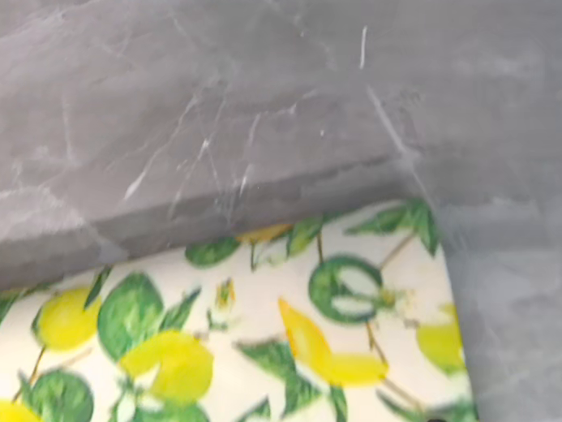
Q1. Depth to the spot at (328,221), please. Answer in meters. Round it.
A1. Around 0.16 m.

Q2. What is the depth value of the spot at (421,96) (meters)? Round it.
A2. Around 0.17 m.

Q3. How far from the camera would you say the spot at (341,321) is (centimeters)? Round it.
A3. Around 15 cm.

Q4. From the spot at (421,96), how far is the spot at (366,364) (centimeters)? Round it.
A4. Around 7 cm.

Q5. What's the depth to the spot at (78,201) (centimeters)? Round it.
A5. Around 19 cm.

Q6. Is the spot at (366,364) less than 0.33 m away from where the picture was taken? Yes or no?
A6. Yes.

